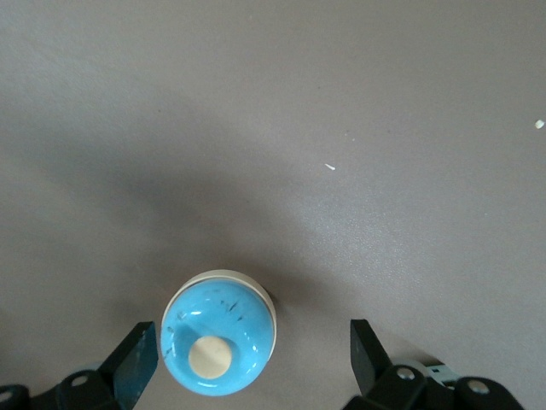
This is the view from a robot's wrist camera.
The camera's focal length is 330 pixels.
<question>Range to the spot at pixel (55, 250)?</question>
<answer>18.7 cm, roughly.</answer>
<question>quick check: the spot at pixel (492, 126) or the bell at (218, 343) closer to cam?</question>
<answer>It looks like the bell at (218, 343) is nearer.</answer>
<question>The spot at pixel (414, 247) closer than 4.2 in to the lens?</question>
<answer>no</answer>
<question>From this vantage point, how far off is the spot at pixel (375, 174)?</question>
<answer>It's about 19.3 cm away.</answer>
